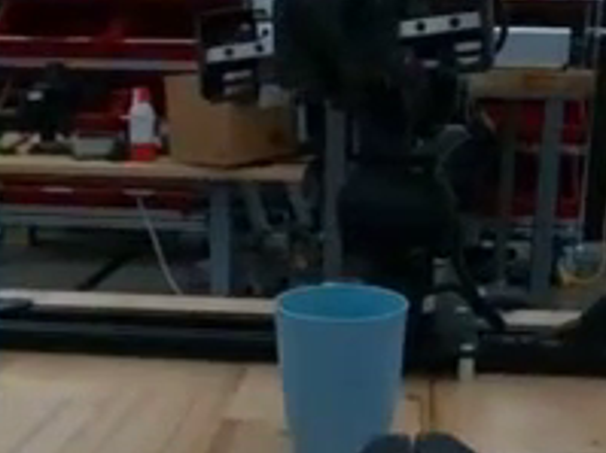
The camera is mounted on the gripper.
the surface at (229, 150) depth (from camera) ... 2.48 meters
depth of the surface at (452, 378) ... 0.73 meters
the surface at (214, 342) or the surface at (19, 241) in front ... the surface at (214, 342)
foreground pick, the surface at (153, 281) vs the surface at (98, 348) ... the surface at (98, 348)
